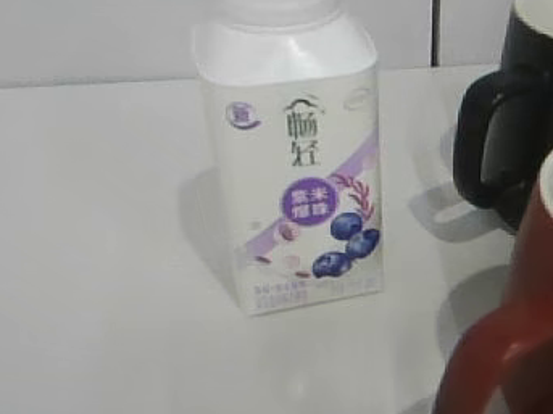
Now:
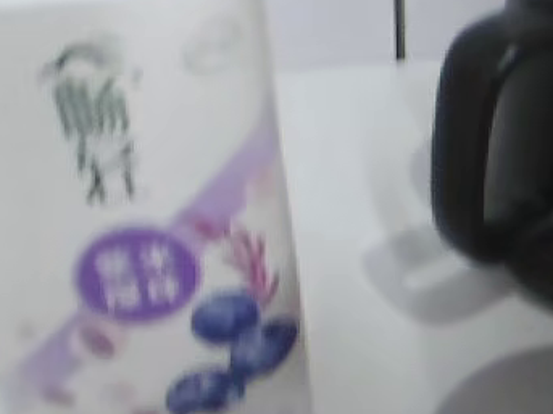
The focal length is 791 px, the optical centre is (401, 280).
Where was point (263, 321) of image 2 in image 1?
[364, 229]
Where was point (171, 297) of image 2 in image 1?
[323, 213]
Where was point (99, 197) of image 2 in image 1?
[298, 164]
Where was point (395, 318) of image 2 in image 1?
[428, 237]
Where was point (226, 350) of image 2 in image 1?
[345, 242]
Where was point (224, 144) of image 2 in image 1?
[356, 142]
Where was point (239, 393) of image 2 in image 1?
[348, 265]
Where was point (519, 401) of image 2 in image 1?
[494, 285]
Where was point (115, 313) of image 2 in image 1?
[296, 219]
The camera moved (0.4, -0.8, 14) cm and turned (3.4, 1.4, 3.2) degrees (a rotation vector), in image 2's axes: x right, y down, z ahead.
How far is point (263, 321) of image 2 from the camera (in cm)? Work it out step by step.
In image 1: (364, 229)
Lens distortion: small
With the camera's turn undone = (364, 229) rotated by (-3.4, -1.4, -3.2) degrees = (343, 279)
Disparity in x = 343 - 263 = 80 px
Pixels from centre = 343 - 401 = -58 px
Depth = (focal length * move right - pixels from centre * move ahead) / disparity = (791 * 0.4 - (-58) * 14) / 80 = (316.4 - (-812)) / 80 = 1128.4 / 80 = 14.1 cm
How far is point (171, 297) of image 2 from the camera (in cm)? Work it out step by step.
In image 1: (323, 213)
Lens distortion: small
With the camera's turn undone = (323, 213) rotated by (-3.4, -1.4, -3.2) degrees = (301, 265)
Disparity in x = 301 - 171 = 130 px
Pixels from centre = 301 - 401 = -100 px
Depth = (focal length * move right - pixels from centre * move ahead) / disparity = (791 * 0.4 - (-100) * 14) / 130 = (316.4 - (-1400)) / 130 = 1716.4 / 130 = 13.2 cm
